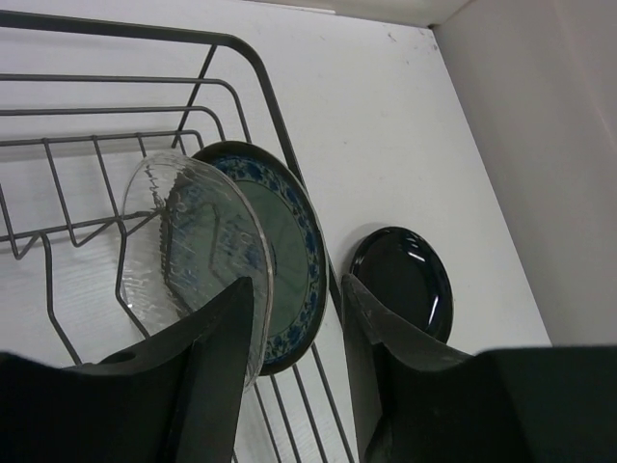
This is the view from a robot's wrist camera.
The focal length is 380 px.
Of the patterned plate @ (x=277, y=197) and the rack @ (x=22, y=241), the object farther from the gripper's fingertips is the rack.
To reach the rack @ (x=22, y=241), the black plate @ (x=395, y=262) would have to move horizontally in the image, toward the left.
The depth of the black plate @ (x=395, y=262) relative to the patterned plate @ (x=277, y=197), from the camera's perspective: farther.
